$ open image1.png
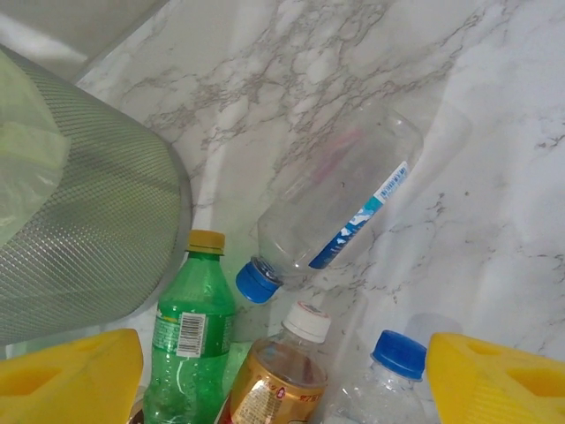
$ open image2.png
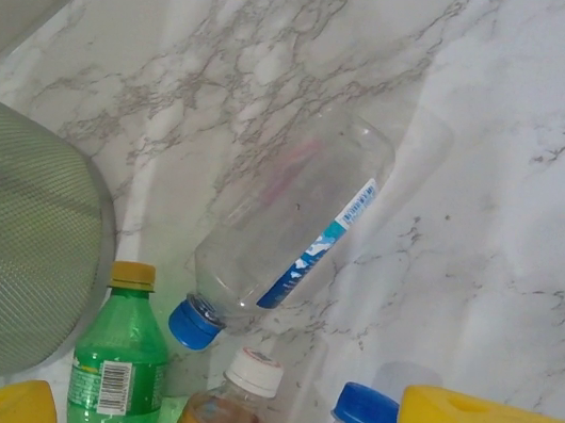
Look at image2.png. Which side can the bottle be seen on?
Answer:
left
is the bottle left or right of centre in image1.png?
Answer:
left
